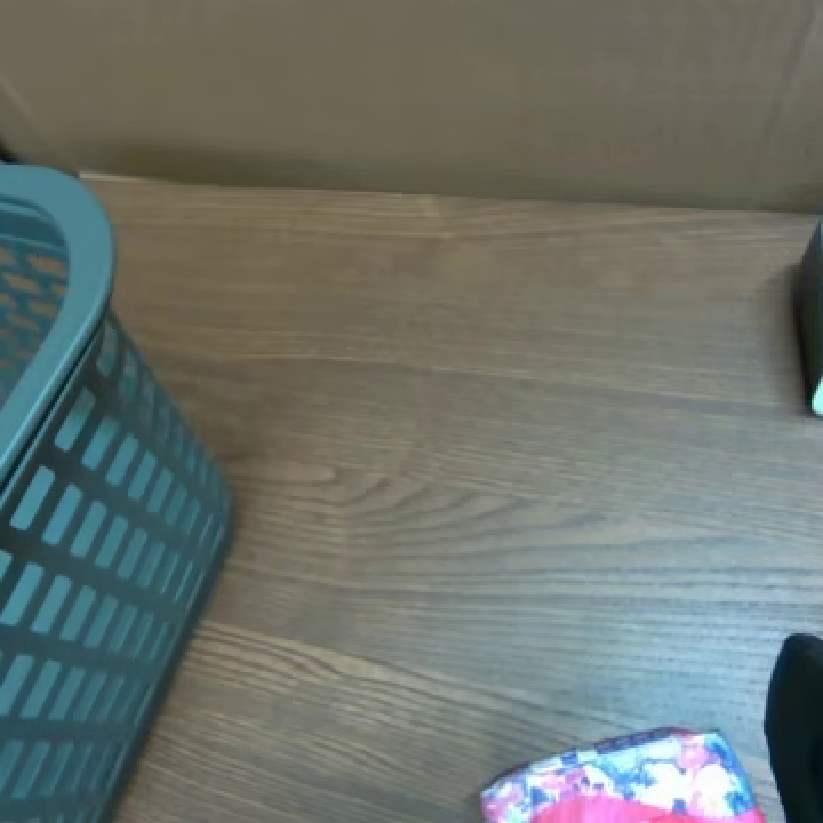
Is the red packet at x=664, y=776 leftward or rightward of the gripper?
Right.
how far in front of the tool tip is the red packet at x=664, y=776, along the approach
177 mm along the approach axis.
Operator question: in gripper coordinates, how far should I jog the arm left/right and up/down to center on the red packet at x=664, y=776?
It's 146 mm to the right and 249 mm down in the gripper's frame.
